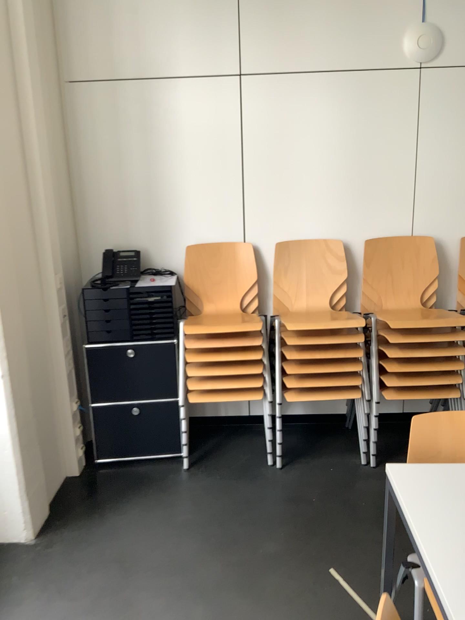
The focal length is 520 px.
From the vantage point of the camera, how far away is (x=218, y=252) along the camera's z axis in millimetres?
3061

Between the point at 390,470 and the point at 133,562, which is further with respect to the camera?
the point at 133,562

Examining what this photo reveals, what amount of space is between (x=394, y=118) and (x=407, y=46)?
1.24 feet

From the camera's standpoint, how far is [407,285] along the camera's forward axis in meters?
3.03

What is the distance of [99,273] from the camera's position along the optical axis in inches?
121

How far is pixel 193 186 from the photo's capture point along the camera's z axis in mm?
3041

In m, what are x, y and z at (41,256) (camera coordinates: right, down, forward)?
(-0.94, -0.23, 2.56)

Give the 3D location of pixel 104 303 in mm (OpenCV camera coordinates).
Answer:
(-703, -2, 2863)

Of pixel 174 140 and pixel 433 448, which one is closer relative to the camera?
pixel 433 448

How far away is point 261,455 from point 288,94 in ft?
6.80

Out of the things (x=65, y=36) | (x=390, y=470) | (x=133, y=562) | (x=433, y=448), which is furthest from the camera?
(x=65, y=36)

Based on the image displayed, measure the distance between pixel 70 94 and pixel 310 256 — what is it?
1.65m

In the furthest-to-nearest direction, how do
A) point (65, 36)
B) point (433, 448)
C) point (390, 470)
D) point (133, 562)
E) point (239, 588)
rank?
point (65, 36) > point (133, 562) > point (239, 588) > point (433, 448) > point (390, 470)

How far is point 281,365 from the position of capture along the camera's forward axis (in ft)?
8.88

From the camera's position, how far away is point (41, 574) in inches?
86.1

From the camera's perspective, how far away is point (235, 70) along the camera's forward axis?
2.88 m

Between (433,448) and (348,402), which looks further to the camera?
(348,402)

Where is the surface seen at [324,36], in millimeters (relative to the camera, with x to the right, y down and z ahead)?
(509, -1460, 2836)

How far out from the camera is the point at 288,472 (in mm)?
2848

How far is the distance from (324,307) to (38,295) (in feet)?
5.21

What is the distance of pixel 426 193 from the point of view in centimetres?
303

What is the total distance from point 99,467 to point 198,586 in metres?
1.09

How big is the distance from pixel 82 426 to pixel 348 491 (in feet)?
5.37
